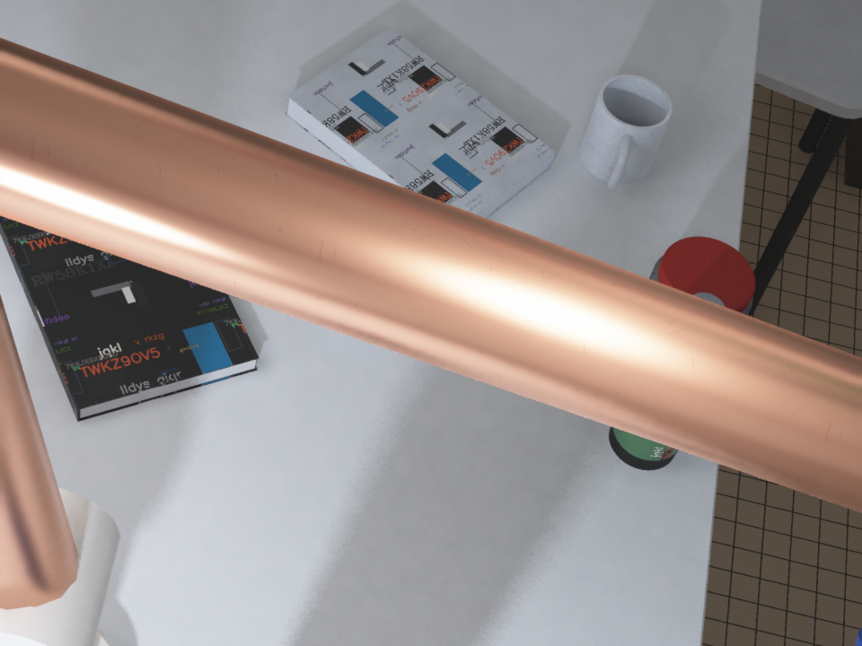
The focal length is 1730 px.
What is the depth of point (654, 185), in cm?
161.1
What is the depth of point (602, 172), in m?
1.598
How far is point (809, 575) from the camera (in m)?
2.345
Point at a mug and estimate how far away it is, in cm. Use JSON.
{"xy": [620, 141], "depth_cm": 156.1}
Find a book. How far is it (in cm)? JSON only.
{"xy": [418, 127], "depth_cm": 157.2}
